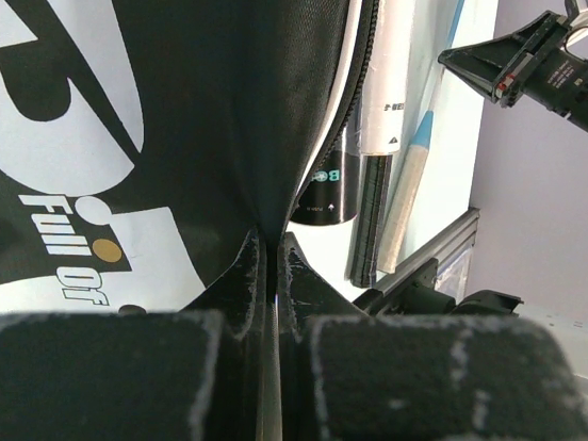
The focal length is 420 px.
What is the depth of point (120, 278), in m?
0.207
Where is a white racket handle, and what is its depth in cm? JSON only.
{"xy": [417, 153], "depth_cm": 51.3}
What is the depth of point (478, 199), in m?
0.814
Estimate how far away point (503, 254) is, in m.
0.814
